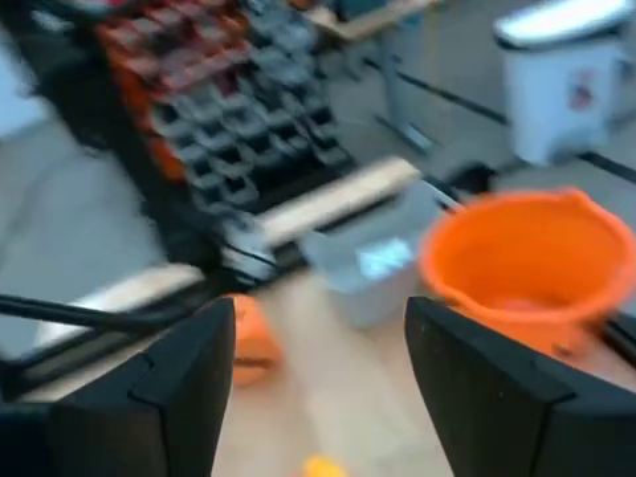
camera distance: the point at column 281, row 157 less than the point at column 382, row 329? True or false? False
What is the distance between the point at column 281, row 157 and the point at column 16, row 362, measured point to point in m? 1.75
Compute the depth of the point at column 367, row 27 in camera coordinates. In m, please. 1.95
